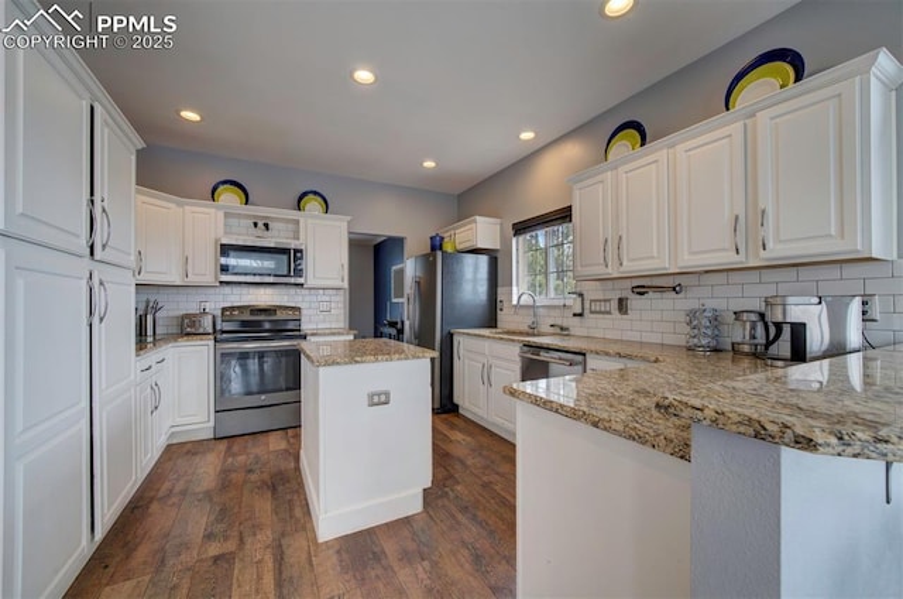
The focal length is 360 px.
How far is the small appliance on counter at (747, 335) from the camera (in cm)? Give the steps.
Edge pixels: (749, 309), (749, 355)
Actual span ≈ 24.2 cm
Span in pixels = 355 − 309 = 46 px
Depth = focal length × actual span ÷ span in pixels = 360 × 24.2 ÷ 46 = 189.4 cm
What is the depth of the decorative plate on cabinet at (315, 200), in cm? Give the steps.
Edge pixels: (297, 202), (328, 202)
Actual span ≈ 35.9 cm
Span in pixels = 328 − 297 = 31 px
Depth = focal length × actual span ÷ span in pixels = 360 × 35.9 ÷ 31 = 416.9 cm
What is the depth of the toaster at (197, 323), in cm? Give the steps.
Edge pixels: (180, 323), (214, 323)
Actual span ≈ 31.9 cm
Span in pixels = 214 − 180 = 34 px
Depth = focal length × actual span ÷ span in pixels = 360 × 31.9 ÷ 34 = 337.8 cm
